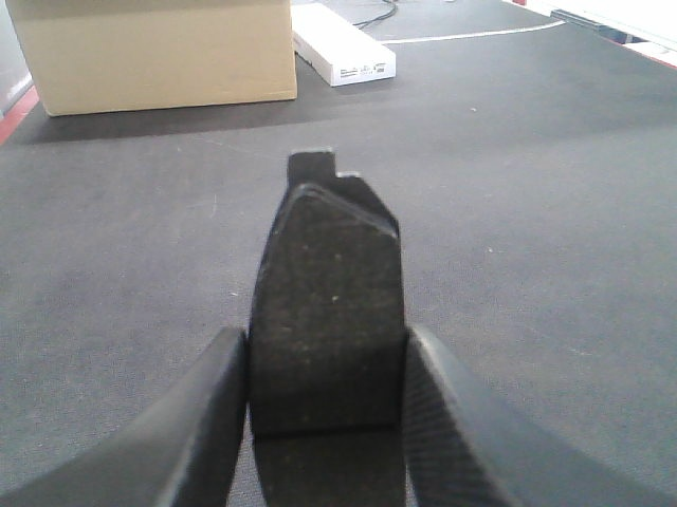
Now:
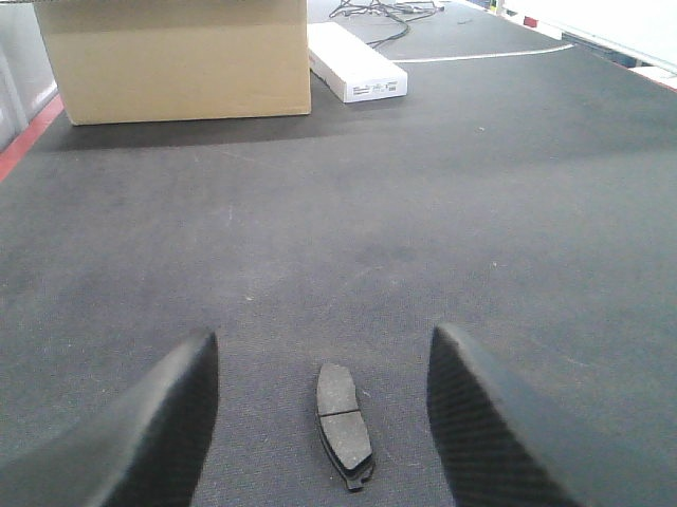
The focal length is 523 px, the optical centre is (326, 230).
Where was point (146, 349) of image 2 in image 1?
[126, 350]
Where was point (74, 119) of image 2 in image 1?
[51, 110]
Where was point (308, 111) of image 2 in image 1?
[294, 95]
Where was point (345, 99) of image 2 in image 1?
[332, 83]
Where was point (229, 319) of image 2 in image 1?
[213, 316]
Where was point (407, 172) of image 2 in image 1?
[398, 157]
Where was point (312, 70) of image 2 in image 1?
[297, 53]
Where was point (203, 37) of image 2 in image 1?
[182, 20]
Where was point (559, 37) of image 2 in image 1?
[548, 14]
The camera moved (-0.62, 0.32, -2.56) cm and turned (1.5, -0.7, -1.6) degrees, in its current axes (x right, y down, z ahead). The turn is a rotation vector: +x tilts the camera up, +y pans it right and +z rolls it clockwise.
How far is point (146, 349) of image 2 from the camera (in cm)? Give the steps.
In image 1: (126, 350)
Lens distortion: small
Without the rotation = (126, 350) rotated by (-1.5, 0.7, 1.6) degrees = (129, 358)
Parallax in x = 129 - 146 = -17 px
Pixels from centre = 129 - 326 = -197 px
Depth = (focal length * move right - pixels from centre * move ahead) / parallax = (523 * (-0.62) - (-197) * (-2.56)) / (-17) = (-324.26 - 504.32) / (-17) = -828.58 / (-17) = 48.7 cm
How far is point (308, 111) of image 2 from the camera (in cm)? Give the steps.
In image 1: (294, 95)
Lens distortion: small
Without the rotation = (294, 95) rotated by (-1.5, 0.7, 1.6) degrees = (304, 109)
Parallax in x = 304 - 308 = -4 px, too small to triangulate
Depth ~ 100.7 cm
